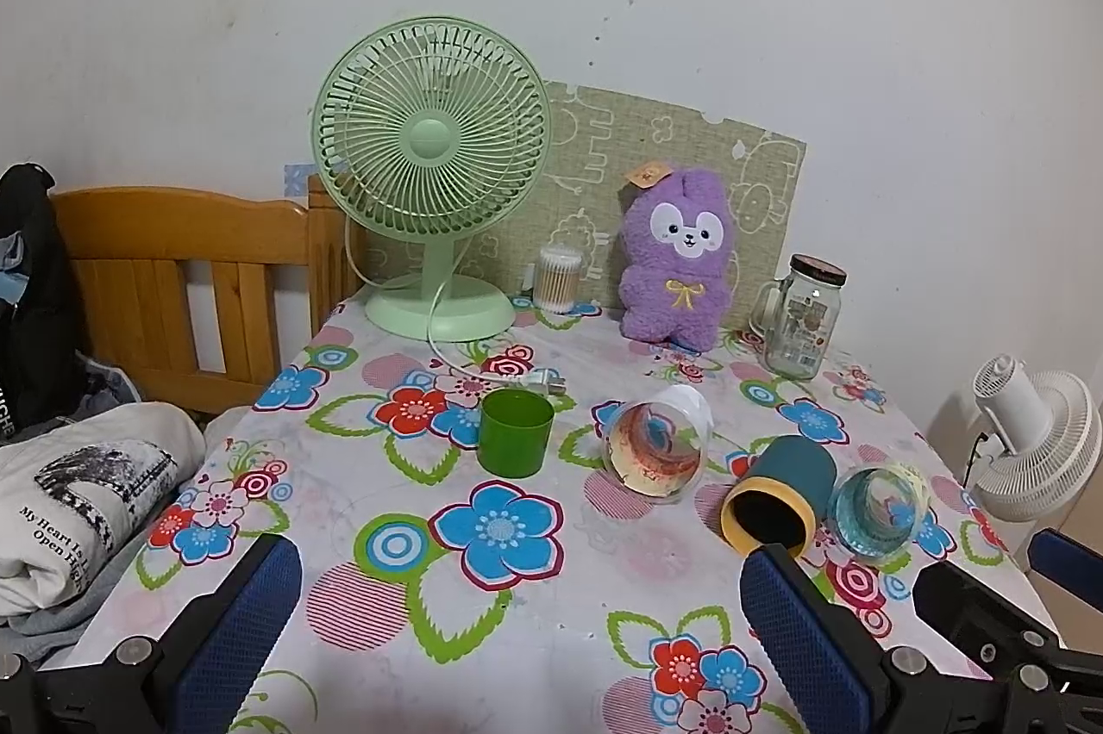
Q1. If this image loads line by line from the bottom up, which of the green fan or the green cup seen at x=515, y=431 appears on screen first?
A1. the green cup

Q2. To push the purple plush toy away from the green fan, which side of the purple plush toy does my hand go on, left or right, from the camera's view?
A2. left

Q3. Which side of the white cup seen at x=657, y=446 needs a block so the green fan can't slide sideways into it, right or left, from the camera's view?
A3. left

Q4. Is it false that the green cup seen at x=515, y=431 is closer to the camera than the purple plush toy?
A4. no

Q5. To stretch a string straight from the camera to one object, which needs the longer string, the green cup seen at x=515, y=431 or the purple plush toy?
A5. the purple plush toy

Q6. If you could just squeeze the purple plush toy through an opening, would the green cup seen at x=515, y=431 make it through that same opening?
A6. yes

